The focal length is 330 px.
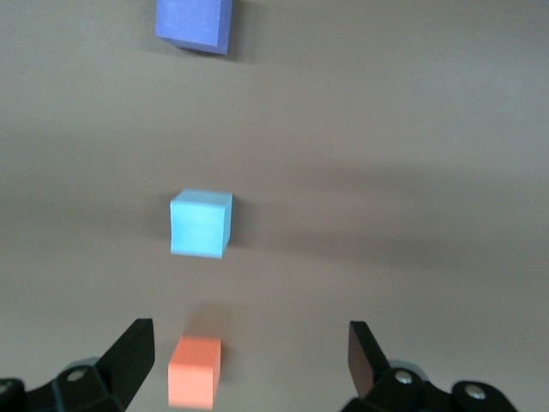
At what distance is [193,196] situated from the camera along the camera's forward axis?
39.7 cm

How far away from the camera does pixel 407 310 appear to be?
0.469m

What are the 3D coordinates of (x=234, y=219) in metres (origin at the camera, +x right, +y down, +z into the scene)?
(-0.055, 0.016, 0.432)

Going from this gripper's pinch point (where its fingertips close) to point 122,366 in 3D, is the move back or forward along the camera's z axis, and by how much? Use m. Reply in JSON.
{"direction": "back", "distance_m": 0.045}

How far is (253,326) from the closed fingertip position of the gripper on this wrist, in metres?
0.337

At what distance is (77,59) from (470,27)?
17.42 inches

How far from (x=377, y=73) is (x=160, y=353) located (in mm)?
488

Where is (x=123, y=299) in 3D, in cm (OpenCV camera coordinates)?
(-21.8, 13.2, 47.0)

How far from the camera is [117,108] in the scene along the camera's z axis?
1.286 ft

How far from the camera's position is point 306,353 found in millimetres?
494

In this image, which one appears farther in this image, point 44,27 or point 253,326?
point 253,326

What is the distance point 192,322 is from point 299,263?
180mm

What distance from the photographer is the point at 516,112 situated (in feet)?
1.274

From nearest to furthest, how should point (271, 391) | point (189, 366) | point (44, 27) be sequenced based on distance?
point (44, 27) < point (189, 366) < point (271, 391)

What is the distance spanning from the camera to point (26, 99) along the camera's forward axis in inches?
15.31

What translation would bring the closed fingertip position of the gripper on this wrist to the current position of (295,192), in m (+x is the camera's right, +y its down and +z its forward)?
(0.035, -0.078, 0.257)

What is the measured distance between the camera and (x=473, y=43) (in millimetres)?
367

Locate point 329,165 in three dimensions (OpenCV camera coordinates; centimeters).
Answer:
(6.5, -5.2, 41.0)

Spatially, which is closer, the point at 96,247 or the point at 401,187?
the point at 401,187

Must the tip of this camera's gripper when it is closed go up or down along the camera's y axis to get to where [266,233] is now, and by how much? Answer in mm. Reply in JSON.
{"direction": "up", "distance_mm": 25}

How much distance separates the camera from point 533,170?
1.340 ft

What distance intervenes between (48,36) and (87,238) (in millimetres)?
244

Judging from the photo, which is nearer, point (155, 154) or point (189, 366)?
point (155, 154)

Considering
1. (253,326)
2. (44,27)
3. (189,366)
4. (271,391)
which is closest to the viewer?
(44,27)

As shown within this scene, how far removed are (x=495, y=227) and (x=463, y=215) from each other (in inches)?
1.85

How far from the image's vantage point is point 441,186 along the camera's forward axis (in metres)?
0.416

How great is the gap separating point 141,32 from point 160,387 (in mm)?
503
